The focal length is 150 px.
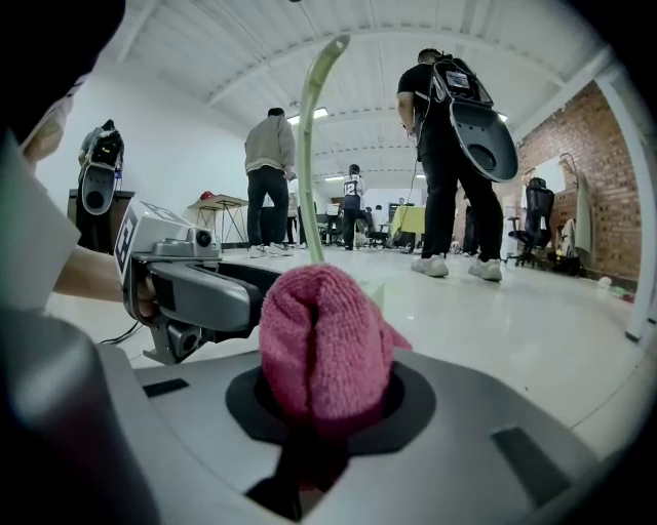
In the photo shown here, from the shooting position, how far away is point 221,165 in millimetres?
2332

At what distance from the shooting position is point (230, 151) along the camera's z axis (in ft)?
7.998

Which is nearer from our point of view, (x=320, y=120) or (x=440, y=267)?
(x=440, y=267)

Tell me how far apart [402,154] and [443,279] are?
4.988m

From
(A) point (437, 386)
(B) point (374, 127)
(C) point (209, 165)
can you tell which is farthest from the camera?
(B) point (374, 127)

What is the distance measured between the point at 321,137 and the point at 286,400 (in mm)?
4855

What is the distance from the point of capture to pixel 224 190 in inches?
99.16

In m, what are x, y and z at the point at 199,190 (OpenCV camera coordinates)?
(-2.305, -1.259, 2.038)

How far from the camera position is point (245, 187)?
9.914 ft

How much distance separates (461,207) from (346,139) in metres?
4.519

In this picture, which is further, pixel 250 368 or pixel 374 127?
pixel 374 127

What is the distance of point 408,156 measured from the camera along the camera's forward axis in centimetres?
398.6

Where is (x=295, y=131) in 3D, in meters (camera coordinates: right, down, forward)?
(-0.897, -3.130, 2.979)

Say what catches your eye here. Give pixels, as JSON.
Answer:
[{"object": "brush handle", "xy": [308, 133]}, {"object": "cloth", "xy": [323, 338]}]

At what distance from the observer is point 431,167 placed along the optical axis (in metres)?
0.691

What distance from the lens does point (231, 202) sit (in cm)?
194.2

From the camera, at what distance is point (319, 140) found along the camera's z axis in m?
3.614

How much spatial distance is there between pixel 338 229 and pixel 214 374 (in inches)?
178.22
